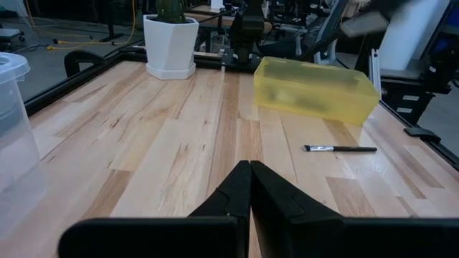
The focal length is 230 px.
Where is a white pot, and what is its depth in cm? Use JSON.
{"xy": [169, 38], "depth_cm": 54.2}
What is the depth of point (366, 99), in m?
0.459
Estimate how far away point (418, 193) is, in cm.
32.3
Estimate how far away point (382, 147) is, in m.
0.415
